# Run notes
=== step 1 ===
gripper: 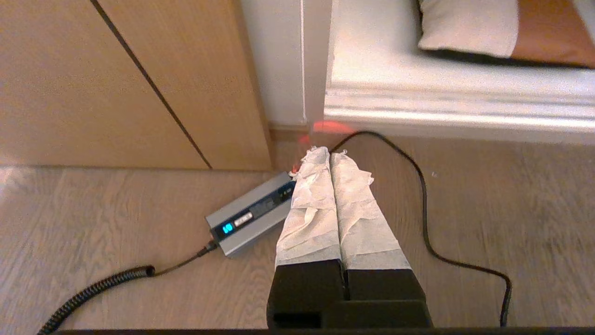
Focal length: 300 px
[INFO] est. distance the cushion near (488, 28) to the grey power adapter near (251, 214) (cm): 71.6
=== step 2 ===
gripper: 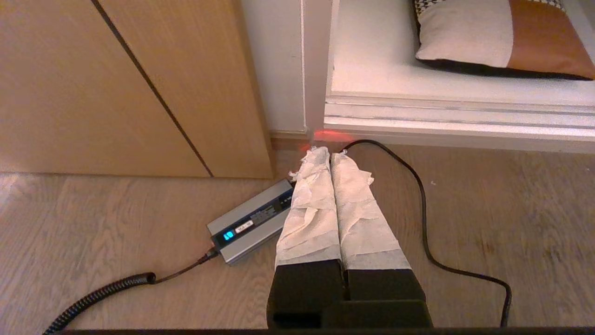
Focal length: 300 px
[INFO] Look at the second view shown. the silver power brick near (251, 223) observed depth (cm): 69.8
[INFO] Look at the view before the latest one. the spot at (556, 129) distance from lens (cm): 76.3
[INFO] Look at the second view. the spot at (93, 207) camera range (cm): 77.5
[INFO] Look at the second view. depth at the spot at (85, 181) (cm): 80.6
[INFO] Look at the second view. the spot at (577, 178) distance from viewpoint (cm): 78.3
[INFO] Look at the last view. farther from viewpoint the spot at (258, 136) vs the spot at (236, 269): spot at (236, 269)
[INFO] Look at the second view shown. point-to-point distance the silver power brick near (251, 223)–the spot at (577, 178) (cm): 84.9
